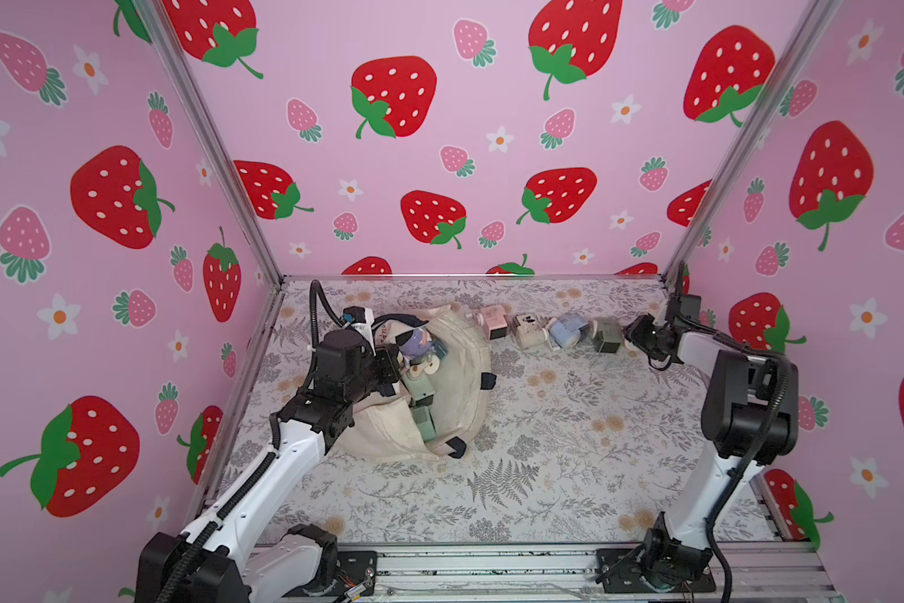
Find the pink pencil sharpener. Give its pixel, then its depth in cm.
(494, 315), 107.6 cm
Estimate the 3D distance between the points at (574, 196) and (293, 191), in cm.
71.9
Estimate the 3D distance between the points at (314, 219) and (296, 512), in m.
0.715
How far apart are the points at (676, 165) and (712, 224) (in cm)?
20.6
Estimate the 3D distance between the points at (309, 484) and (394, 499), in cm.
18.1
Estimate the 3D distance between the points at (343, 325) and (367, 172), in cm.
49.2
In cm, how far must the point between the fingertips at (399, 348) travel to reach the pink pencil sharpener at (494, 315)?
34.0
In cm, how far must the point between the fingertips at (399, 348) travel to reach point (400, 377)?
10.7
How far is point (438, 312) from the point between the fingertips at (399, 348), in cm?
11.7
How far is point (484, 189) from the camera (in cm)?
105.5
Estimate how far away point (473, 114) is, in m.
0.913
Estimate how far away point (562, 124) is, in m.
0.930
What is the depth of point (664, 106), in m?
0.901
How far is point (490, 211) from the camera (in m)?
1.110
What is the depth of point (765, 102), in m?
0.861
